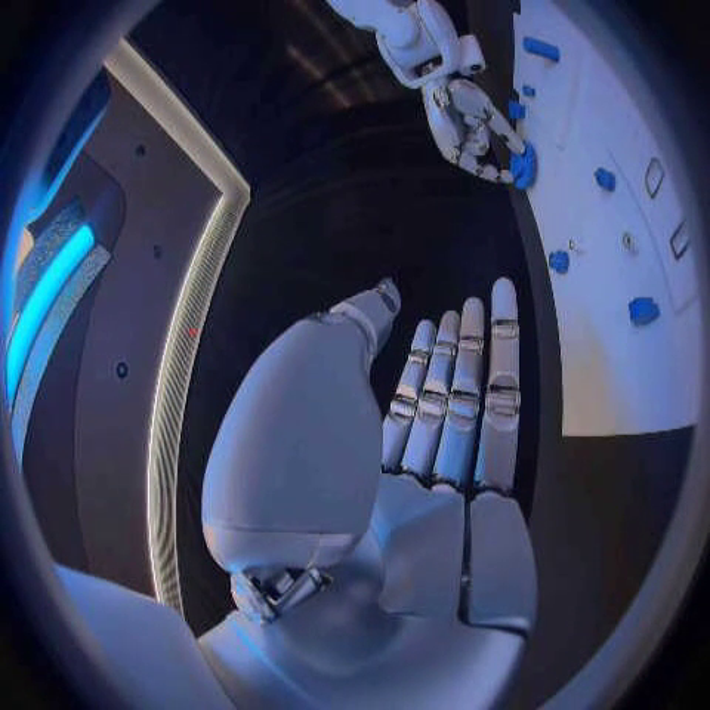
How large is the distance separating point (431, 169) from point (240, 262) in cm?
102.2

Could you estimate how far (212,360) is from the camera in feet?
2.745

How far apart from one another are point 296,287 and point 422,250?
46.6cm

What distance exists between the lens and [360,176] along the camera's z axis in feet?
2.555

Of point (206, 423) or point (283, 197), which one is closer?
point (206, 423)

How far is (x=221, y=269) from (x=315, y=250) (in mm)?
757

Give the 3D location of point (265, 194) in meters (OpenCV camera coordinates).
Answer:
(-0.626, -0.867, 1.110)

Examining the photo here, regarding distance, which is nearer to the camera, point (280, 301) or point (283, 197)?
point (280, 301)

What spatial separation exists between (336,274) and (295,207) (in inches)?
19.85

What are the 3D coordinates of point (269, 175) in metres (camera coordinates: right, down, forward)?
(-0.652, -1.062, 1.175)

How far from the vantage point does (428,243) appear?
0.589 meters

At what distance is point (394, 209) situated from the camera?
65.7cm

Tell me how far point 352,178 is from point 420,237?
46.1cm

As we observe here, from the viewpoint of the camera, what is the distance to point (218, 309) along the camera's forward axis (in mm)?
932

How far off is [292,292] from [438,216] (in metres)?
0.578

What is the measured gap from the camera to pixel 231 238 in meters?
1.089

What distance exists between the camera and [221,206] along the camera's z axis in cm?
101.9

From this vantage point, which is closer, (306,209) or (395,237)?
(395,237)

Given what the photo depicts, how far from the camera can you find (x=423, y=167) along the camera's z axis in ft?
2.153

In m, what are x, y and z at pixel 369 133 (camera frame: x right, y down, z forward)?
(0.062, -0.994, 0.867)

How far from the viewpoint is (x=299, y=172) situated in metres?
1.010
